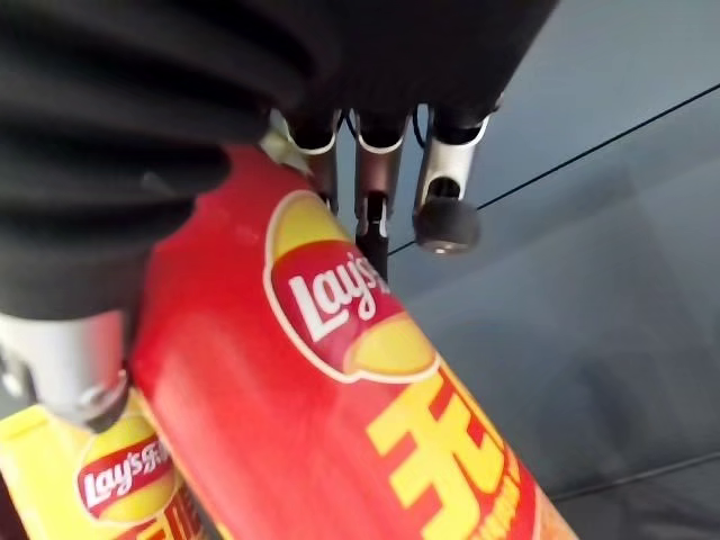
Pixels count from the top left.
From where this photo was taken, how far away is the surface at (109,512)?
6.2 inches
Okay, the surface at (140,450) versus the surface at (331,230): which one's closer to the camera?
the surface at (331,230)
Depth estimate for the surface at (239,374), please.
2.8 inches
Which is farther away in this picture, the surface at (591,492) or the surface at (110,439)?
the surface at (591,492)
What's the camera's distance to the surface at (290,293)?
3.0 inches
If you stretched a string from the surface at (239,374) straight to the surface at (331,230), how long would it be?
1.6 inches
